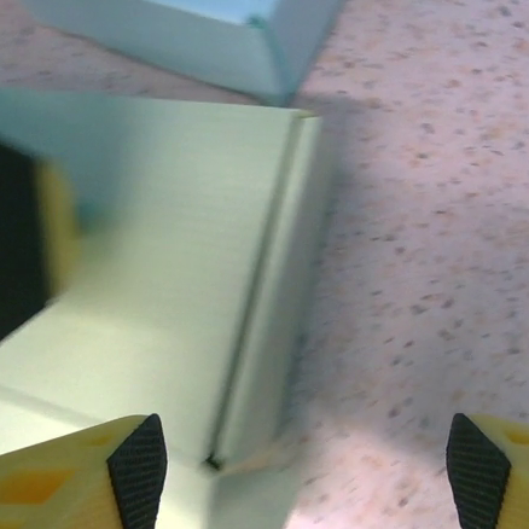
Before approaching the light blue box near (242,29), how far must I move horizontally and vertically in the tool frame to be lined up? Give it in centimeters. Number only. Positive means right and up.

(-2.0, 7.3)

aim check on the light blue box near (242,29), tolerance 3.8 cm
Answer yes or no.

No.

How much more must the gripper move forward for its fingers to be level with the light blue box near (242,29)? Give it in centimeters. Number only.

10.0

